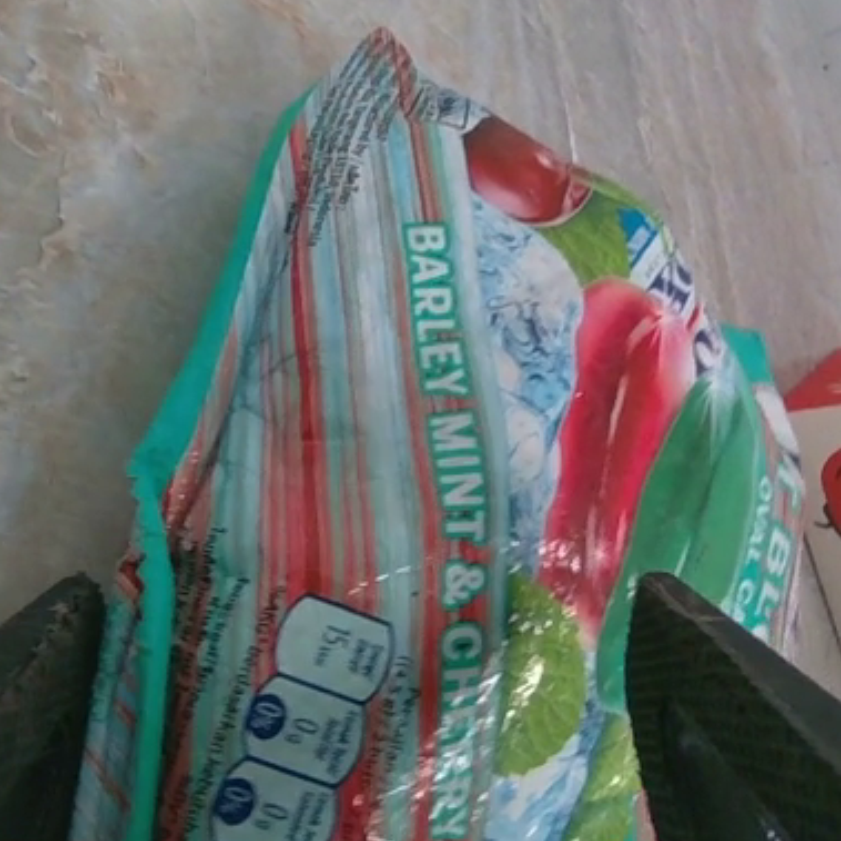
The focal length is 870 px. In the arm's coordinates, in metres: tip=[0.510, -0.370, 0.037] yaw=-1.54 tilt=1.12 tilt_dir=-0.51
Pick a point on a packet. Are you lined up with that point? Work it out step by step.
Packet: at (469, 365)
Spot straight below the gripper: (366, 623)
Gap right in the image ≈ 0.005 m
Gap up in the image ≈ 0.029 m
Image right, in the arm's axes = (cos(yaw), sin(yaw)) = (cos(-1.54), sin(-1.54)) = (0.031, -1.000)
Image up, in the arm's axes = (-sin(yaw), cos(yaw)) = (1.000, 0.031)
Move = gap right · image right + gap up · image up = 0.005 · (0.031, -1.000) + 0.029 · (1.000, 0.031) = (0.029, -0.004) m
New position = tip + move = (0.510, -0.370) + (0.029, -0.004) = (0.539, -0.374) m
Distance to move = √(0.029² + (-0.004)²) = 0.029 m
Lined up (within 0.02 m)? 0.029 ≥ 0.02, so no
